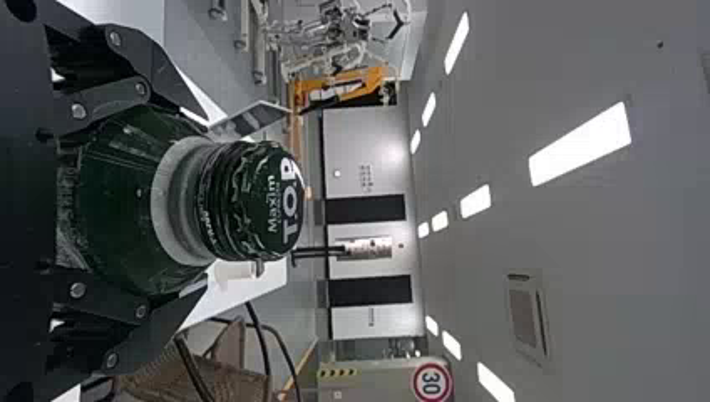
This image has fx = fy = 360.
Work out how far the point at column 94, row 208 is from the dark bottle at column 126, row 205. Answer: approximately 0.01 meters
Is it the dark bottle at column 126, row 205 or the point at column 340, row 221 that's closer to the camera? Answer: the dark bottle at column 126, row 205
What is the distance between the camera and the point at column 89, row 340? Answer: approximately 0.13 meters
